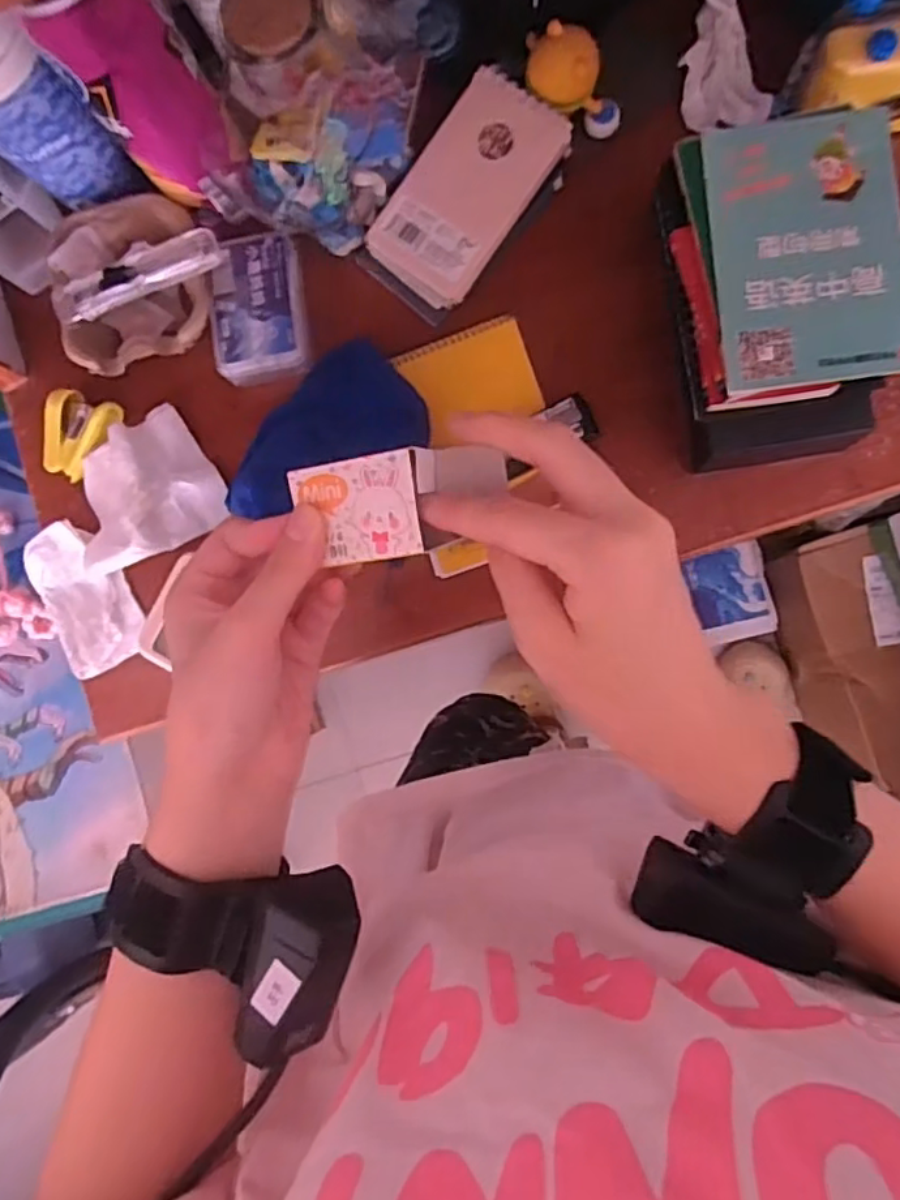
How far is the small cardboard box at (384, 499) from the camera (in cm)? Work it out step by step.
Edges: (293, 505), (505, 466)
Physical span ≈ 8.0 cm
Span in the image = √((505 − 293)² + (505 − 466)²) = 216 px
Focal length ≈ 750 px
Distance = focal length × physical span / span in the image = 750 × 8.0 / 216 = 27.8 cm
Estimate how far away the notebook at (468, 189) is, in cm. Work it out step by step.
Edges: (532, 95), (403, 284)
Physical span ≈ 14.9 cm
Span in the image = √((532 − 403)² + (284 − 95)²) = 229 px
Distance = focal length × physical span / span in the image = 750 × 14.9 / 229 = 48.8 cm
